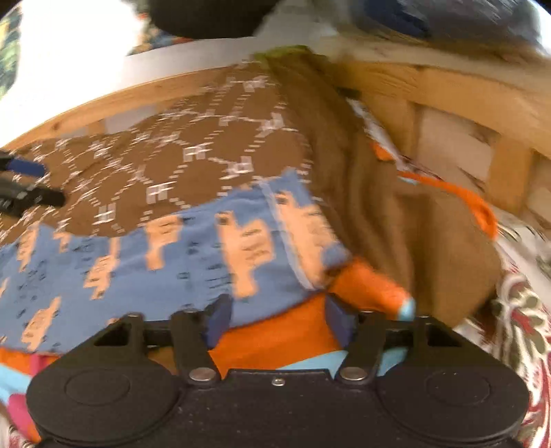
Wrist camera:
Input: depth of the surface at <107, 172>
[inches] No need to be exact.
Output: 14 inches
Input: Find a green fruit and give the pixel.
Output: green fruit not visible
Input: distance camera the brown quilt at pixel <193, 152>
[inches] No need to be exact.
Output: 12 inches
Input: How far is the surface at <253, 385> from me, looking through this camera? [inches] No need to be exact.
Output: 2 inches
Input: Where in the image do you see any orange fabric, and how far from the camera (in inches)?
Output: <276, 341>, 6 inches
